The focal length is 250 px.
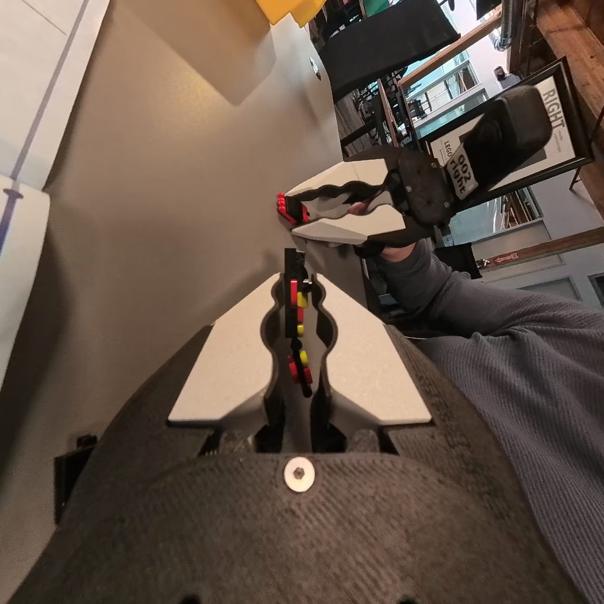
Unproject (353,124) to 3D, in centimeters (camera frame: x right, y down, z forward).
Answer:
(89.4, -307.3, 437.7)

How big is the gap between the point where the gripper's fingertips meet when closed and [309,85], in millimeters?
371

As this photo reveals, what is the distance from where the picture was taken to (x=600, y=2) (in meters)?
3.394

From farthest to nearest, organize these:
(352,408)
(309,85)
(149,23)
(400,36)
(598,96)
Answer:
(598,96), (400,36), (309,85), (149,23), (352,408)

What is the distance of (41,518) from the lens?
6.6 cm

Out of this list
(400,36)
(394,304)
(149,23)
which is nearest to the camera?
(149,23)

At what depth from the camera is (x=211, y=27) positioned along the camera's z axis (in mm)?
194

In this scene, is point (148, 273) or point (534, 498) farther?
point (534, 498)

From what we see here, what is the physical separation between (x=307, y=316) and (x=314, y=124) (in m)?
0.290

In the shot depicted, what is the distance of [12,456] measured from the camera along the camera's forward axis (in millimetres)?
65

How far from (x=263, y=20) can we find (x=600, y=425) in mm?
523

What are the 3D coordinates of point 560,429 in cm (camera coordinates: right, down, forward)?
(22.4, 11.0, 22.0)

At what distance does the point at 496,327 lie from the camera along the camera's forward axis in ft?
1.155

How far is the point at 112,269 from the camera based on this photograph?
0.095 metres

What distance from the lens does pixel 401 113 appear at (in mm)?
4281

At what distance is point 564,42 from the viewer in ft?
12.575

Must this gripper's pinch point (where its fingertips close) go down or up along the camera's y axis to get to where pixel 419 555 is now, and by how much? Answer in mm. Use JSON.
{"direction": "down", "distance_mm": 56}

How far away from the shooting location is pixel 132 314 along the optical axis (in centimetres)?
9.7

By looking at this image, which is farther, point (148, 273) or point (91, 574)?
point (148, 273)

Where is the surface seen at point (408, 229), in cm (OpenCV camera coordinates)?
(9.6, -6.6, 23.0)

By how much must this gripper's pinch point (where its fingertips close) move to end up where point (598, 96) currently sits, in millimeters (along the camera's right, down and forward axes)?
(4002, -2764, 3269)

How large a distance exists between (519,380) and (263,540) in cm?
32.3

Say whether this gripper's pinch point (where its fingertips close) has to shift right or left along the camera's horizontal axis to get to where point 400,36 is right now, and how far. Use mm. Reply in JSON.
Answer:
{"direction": "right", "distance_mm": 348}

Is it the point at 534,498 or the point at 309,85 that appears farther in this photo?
the point at 309,85

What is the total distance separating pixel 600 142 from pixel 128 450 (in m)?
5.985

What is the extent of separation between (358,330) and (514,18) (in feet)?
23.950

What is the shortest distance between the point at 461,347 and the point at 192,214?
328 millimetres
